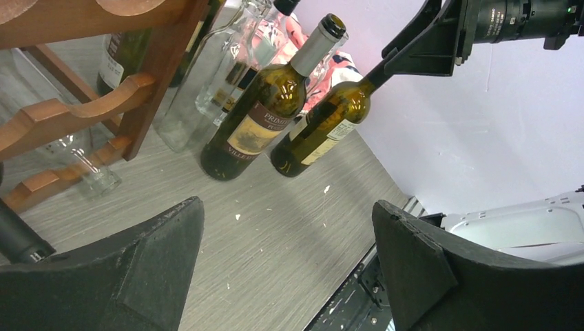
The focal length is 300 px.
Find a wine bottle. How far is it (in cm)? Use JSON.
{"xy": [266, 108], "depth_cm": 36.4}
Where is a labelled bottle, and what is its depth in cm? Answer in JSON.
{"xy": [183, 122], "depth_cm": 42.4}
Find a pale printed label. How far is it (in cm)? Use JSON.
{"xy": [301, 125], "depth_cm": 52.1}
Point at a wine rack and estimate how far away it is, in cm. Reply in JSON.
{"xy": [39, 22], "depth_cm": 16.1}
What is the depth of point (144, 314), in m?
0.089
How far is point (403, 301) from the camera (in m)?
0.105
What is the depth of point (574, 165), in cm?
62.4
